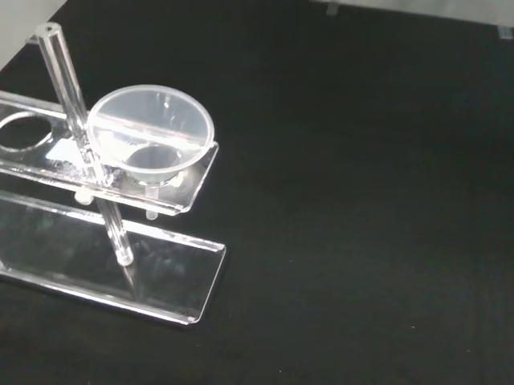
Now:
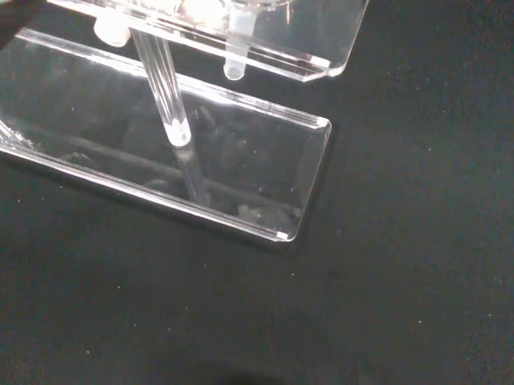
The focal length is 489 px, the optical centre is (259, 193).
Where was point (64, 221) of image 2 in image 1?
[44, 319]
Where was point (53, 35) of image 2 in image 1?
[45, 200]
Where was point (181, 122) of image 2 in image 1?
[125, 249]
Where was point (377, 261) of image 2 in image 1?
[253, 333]
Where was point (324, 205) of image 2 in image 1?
[220, 299]
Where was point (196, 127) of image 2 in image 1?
[138, 253]
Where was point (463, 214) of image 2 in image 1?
[309, 300]
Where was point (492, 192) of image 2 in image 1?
[328, 285]
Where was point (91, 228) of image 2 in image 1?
[62, 322]
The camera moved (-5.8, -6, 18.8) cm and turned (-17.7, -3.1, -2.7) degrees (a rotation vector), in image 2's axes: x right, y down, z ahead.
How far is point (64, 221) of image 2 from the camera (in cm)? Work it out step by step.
Match in image 1: (44, 319)
Lens distortion: small
With the camera's turn undone = (44, 319) rotated by (17.7, 3.1, 2.7) degrees = (78, 155)
Shift in y = 155 − 221 = -66 px
Pixels from centre = 155 − 193 = -38 px
Depth = (focal length × move down − pixels from centre × move ahead) / shift = (489 × (-6) − (-38) × 18.8) / (-66) = (-2934 − (-714.4)) / (-66) = -2219.6 / (-66) = 33.6 cm
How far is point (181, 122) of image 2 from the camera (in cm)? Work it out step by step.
Match in image 1: (125, 249)
Lens distortion: small
With the camera's turn undone = (125, 249) rotated by (17.7, 3.1, 2.7) degrees = (153, 91)
Shift in y = 91 − 122 = -31 px
Pixels from centre = 91 − 193 = -102 px
Depth = (focal length × move down − pixels from centre × move ahead) / shift = (489 × (-6) − (-102) × 18.8) / (-31) = (-2934 − (-1917.6)) / (-31) = -1016.4 / (-31) = 32.8 cm
